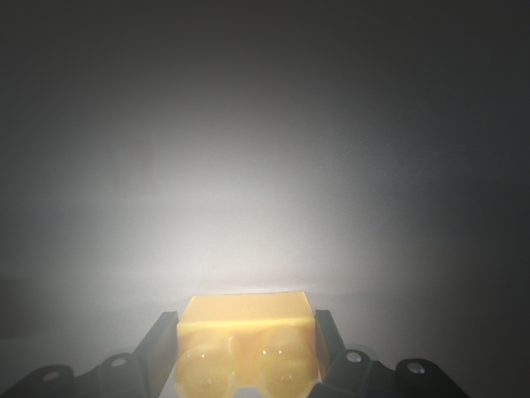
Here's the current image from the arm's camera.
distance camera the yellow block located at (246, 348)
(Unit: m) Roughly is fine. Approx. 0.14 metres
